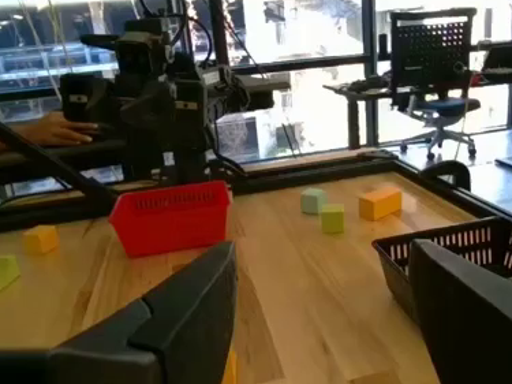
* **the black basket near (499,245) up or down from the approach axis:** down
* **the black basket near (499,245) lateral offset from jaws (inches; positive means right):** +8.4
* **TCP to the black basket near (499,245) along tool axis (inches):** 12.6
